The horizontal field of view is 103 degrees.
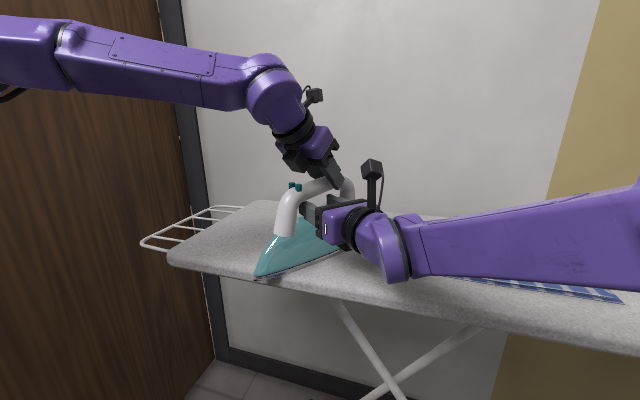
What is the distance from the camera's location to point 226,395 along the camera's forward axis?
1.11 metres

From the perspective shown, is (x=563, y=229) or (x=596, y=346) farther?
(x=596, y=346)

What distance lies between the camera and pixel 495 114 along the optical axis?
0.66 metres

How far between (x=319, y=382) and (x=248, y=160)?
0.97 m

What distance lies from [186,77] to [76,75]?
0.12m

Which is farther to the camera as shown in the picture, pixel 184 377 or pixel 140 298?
pixel 184 377

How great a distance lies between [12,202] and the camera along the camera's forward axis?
54.9cm

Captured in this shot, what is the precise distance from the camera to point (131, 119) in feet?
2.54

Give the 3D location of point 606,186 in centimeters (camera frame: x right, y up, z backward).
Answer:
(70.2, 3.3, -63.3)

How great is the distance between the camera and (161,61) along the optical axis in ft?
1.00

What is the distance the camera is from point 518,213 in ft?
0.56

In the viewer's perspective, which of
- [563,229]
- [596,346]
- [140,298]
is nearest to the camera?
[563,229]

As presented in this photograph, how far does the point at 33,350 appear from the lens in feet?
1.98

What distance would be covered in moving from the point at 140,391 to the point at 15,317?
0.51 metres

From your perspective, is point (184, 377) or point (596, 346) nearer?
point (596, 346)

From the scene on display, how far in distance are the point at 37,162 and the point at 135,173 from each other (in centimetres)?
22.9

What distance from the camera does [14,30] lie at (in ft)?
0.87

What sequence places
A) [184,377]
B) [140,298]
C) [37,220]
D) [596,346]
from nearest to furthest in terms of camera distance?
1. [596,346]
2. [37,220]
3. [140,298]
4. [184,377]

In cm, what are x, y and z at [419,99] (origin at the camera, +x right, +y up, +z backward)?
(26.8, 27.0, -69.5)

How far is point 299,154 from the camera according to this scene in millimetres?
415

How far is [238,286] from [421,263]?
1.00 metres

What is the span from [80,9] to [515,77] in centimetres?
107.1

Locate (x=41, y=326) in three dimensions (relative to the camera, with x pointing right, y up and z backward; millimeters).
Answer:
(-661, -300, -613)
